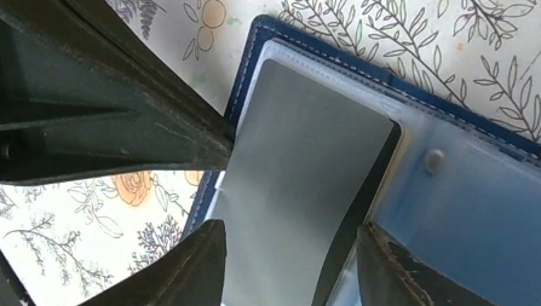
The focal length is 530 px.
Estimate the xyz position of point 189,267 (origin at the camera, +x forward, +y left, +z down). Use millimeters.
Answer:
(103, 16, 23)

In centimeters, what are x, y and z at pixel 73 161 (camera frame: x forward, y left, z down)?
(18.1, 6.7, 0.3)

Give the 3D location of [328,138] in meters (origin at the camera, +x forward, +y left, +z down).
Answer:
(0.157, -0.018, -0.004)

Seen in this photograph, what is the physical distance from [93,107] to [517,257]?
0.131 metres

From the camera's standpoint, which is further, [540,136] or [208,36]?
[208,36]

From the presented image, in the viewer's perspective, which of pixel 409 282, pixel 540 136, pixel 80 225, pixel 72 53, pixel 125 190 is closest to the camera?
pixel 409 282

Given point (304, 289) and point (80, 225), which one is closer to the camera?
point (304, 289)

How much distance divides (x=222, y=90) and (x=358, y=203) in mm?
74

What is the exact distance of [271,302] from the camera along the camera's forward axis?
0.172m

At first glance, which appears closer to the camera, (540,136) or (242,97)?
(540,136)

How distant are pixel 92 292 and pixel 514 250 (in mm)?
204

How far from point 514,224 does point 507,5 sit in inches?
2.19

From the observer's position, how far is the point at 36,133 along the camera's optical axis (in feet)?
0.588

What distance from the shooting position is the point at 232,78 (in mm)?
195

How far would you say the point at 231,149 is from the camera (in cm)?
18.1

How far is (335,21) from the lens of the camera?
0.165 m

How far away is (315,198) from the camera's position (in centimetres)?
16.0

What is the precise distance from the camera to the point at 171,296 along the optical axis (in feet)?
0.288

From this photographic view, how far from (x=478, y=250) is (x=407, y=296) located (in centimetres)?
5.8

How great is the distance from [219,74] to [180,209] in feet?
0.191

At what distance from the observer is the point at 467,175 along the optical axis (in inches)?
5.40

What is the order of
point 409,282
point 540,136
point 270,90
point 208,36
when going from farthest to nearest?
point 208,36
point 270,90
point 540,136
point 409,282

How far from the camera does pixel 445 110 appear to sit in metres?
0.143
